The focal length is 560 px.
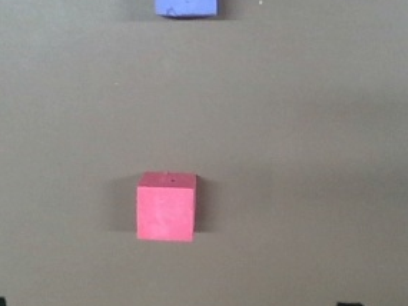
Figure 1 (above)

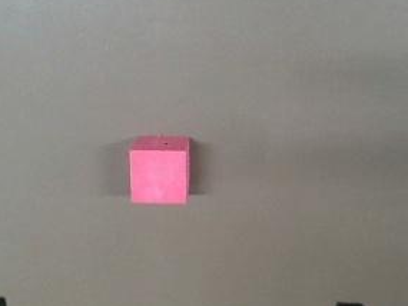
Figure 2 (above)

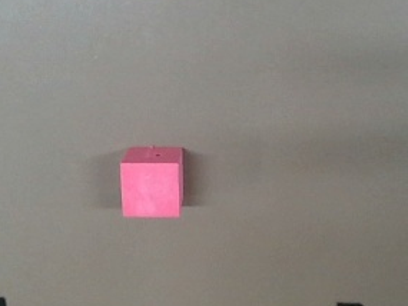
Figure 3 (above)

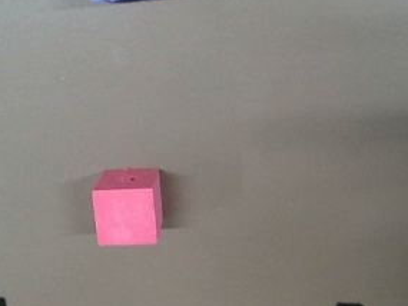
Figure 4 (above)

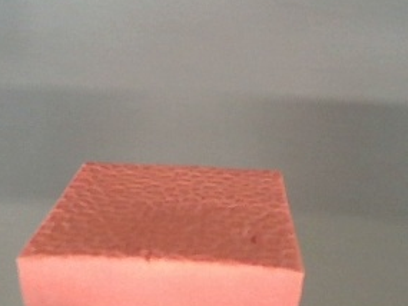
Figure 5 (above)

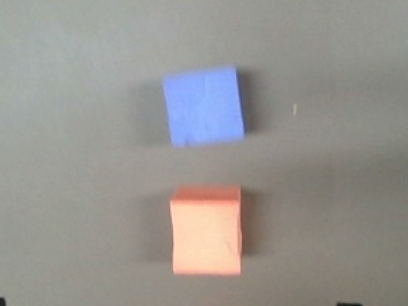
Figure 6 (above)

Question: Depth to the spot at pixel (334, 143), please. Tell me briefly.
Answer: Depth: 517 millimetres.

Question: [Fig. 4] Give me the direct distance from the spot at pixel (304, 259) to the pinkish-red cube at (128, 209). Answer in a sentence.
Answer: It's about 210 millimetres.

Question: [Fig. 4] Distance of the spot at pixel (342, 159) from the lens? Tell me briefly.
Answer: About 589 millimetres.

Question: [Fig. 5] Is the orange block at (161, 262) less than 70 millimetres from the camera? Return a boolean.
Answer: False

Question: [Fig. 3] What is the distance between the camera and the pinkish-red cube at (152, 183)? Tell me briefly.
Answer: Around 575 millimetres.

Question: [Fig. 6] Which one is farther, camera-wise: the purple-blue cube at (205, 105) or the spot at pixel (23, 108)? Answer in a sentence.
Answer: The spot at pixel (23, 108) is farther.

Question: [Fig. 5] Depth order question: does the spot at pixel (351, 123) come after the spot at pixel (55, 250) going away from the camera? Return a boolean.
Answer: True

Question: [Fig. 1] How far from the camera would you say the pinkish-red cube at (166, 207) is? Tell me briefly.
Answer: Approximately 594 millimetres.

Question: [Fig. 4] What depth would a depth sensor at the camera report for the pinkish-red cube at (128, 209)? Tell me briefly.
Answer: Estimated at 549 millimetres.

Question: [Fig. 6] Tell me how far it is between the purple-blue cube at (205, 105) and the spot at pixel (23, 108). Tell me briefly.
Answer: Straight line: 190 millimetres.

